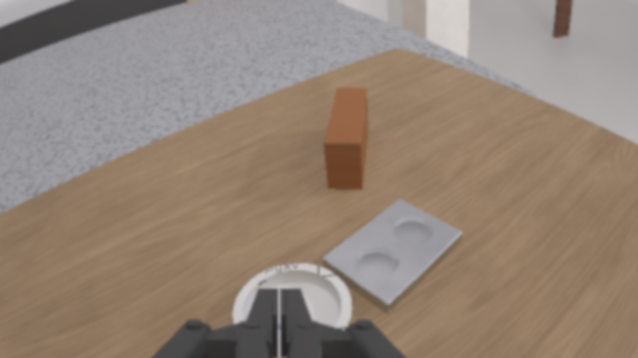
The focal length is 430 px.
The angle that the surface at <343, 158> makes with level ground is 90 deg.
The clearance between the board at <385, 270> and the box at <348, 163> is 3.1 centimeters.
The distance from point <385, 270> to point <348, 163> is 8.2 centimeters.
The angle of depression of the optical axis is 36 deg.
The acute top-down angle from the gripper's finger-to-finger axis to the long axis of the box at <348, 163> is 78 deg.
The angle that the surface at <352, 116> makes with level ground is 0 deg.
